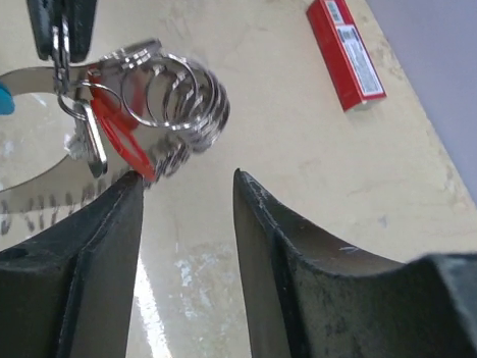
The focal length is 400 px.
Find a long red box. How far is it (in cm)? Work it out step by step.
Pixel: (358, 84)
Edges: (324, 60), (363, 43)
Size in pixels = sqrt((363 - 324)**2 + (60 - 43)**2) = 43 px
True size ~ 6.3 cm
Distance from the camera = focal length * true size / size in pixels = 400 * 6.3 / 43 = 58.6 cm
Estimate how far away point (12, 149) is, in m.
0.464
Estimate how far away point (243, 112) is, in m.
0.566
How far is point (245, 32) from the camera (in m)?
0.619
